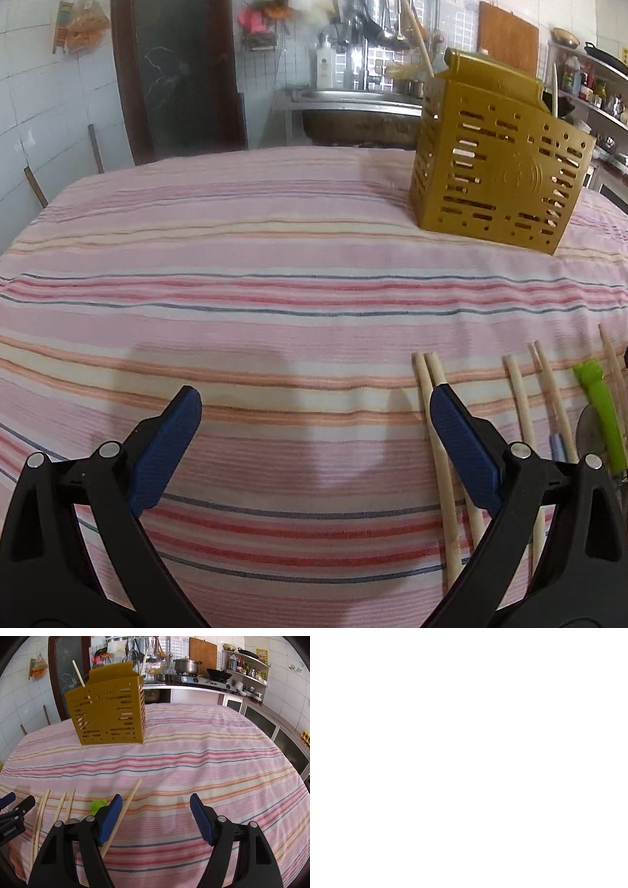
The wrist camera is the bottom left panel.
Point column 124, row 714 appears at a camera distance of 7.7 inches.
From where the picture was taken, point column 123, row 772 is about 6.9 inches away.
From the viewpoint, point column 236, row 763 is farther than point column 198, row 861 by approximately 3.7 inches.
